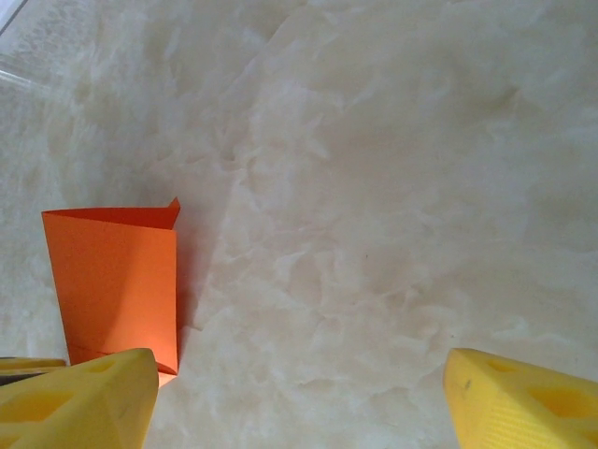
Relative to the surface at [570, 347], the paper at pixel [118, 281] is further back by 11.3 cm.
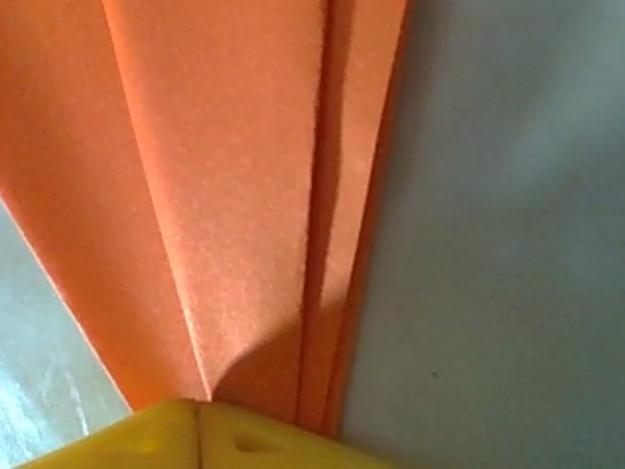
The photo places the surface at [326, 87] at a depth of 7.1 cm.
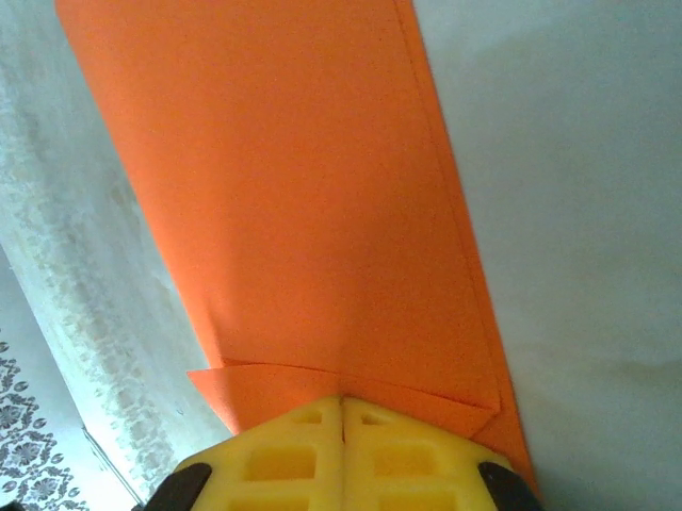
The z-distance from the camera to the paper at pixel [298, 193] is 7.8 cm.
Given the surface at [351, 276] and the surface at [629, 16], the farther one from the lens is the surface at [351, 276].
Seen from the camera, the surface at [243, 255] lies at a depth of 10.0 cm.
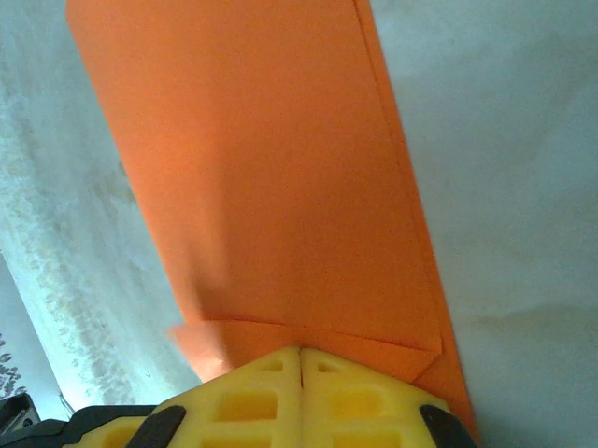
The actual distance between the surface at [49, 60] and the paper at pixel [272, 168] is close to 13.1 cm.
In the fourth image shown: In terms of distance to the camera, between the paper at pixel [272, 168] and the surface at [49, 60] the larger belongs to the surface at [49, 60].
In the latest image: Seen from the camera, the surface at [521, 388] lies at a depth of 5.7 cm.
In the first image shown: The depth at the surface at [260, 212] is 21.4 cm.
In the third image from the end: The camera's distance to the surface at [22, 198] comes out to 9.4 cm.
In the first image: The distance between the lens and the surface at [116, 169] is 32.0 cm.
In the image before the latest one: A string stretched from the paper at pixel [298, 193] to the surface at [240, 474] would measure 4.8 cm.
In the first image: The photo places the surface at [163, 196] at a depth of 27.3 cm.
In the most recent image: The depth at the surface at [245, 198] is 8.7 cm.
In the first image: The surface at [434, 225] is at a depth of 15.4 cm.
